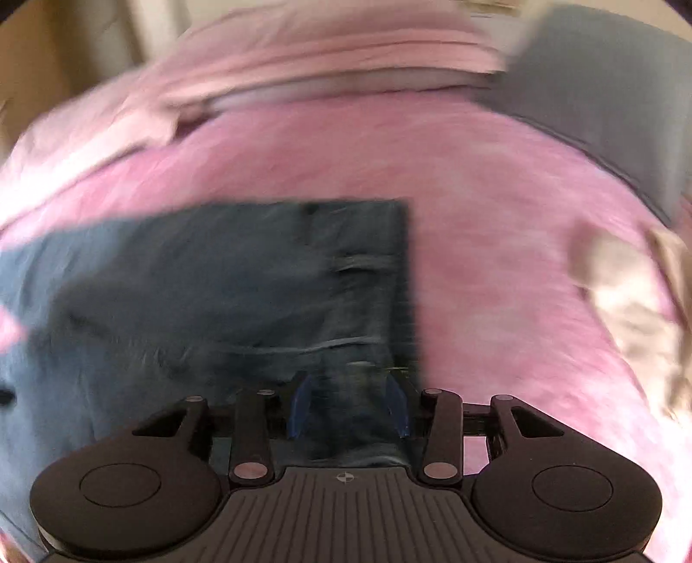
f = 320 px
What is the true 3D distance from the spot at (x=424, y=224) to the spot at (x=532, y=302)? Tell me briefly.
=> Estimated: 126 mm.
Tell me the depth offset from the jeans at (x=195, y=295) to the spot at (x=185, y=49). Tell me briefly.
=> 184 mm, approximately.
How far is the spot at (x=397, y=110) away from the spot at (x=402, y=276)? Answer in a sentence.
=> It's about 382 mm.
